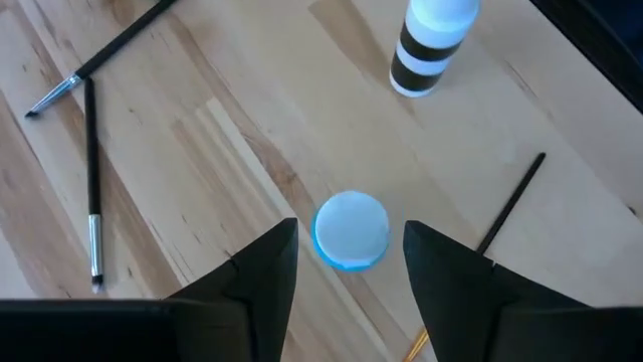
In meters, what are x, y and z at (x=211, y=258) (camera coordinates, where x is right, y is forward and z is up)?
(-0.074, 0.213, -0.049)

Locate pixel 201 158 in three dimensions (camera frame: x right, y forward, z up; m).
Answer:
(-0.085, 0.227, 0.018)

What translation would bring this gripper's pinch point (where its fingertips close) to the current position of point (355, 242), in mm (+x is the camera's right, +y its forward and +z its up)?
(1, 4, -2)

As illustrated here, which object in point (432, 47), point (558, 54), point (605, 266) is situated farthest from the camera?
point (558, 54)

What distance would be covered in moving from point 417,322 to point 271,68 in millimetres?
197

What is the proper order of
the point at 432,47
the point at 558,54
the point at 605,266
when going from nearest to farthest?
the point at 432,47 < the point at 605,266 < the point at 558,54

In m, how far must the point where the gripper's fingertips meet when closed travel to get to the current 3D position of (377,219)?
0.012

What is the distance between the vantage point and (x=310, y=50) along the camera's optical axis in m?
0.237

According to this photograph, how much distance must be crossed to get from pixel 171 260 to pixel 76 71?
6.27 inches

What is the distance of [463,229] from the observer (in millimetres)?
207

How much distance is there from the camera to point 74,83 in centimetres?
24.1

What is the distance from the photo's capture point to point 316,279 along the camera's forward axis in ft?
0.680

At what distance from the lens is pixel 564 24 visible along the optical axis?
9.04 inches

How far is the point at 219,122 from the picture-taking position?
0.758ft

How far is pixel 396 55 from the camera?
0.200 m

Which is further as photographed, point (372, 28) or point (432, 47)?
point (372, 28)

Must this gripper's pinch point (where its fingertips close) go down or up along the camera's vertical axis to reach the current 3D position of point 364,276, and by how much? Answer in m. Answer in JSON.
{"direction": "down", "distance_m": 0.039}

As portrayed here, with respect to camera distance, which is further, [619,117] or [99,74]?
[99,74]

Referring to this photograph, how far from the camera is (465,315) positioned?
0.068 meters

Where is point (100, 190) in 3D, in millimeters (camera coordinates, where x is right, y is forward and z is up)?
(-157, 226, -5)

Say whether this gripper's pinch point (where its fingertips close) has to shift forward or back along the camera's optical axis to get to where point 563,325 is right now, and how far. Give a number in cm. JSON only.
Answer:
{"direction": "back", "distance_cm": 6.5}

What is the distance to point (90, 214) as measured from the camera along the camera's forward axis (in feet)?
0.719

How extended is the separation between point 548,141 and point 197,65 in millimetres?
252

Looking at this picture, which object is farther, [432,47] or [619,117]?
[619,117]

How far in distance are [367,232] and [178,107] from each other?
0.610 feet

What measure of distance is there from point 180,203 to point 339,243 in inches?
5.86
